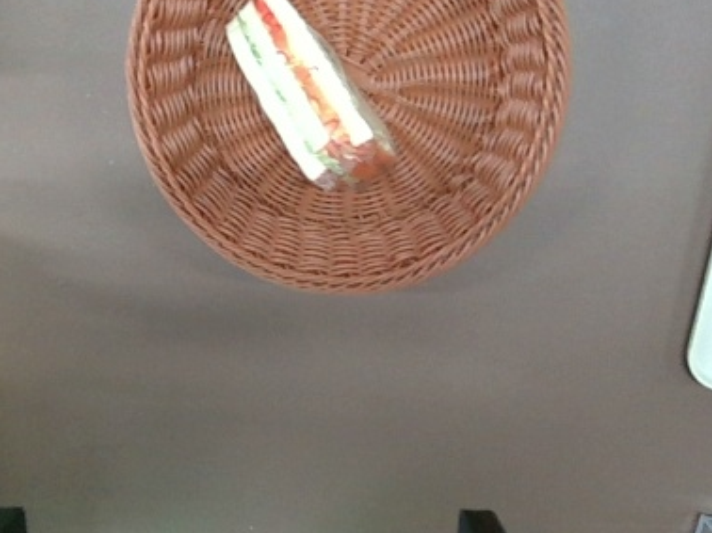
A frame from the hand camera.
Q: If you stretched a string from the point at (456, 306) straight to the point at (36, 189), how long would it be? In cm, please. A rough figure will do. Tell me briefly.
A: approx 35 cm
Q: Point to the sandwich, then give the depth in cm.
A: (309, 108), 44 cm
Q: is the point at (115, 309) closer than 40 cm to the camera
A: Nope
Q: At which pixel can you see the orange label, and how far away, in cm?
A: I can't tell, because I don't see any orange label.
